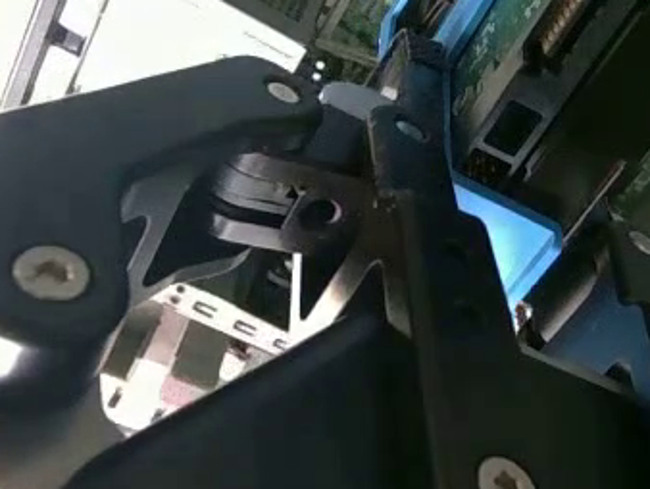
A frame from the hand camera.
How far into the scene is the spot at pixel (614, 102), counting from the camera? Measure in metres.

0.11 metres.

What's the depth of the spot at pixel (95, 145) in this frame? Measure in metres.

0.09 metres.

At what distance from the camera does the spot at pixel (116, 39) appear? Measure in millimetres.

327 millimetres.

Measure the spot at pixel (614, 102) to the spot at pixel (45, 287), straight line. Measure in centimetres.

8 centimetres.

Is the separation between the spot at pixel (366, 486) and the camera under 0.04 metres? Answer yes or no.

No.

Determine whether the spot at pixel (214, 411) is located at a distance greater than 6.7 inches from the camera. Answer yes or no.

No.

